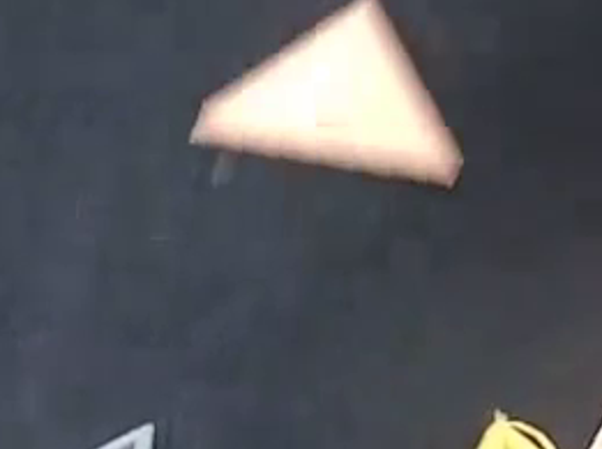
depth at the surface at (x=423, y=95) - 19.1 centimetres
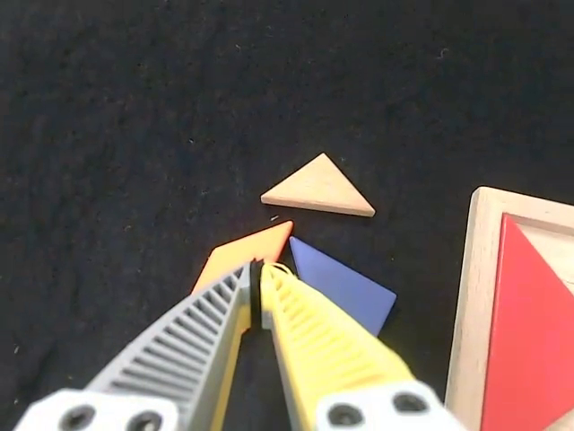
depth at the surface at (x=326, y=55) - 20.5 centimetres
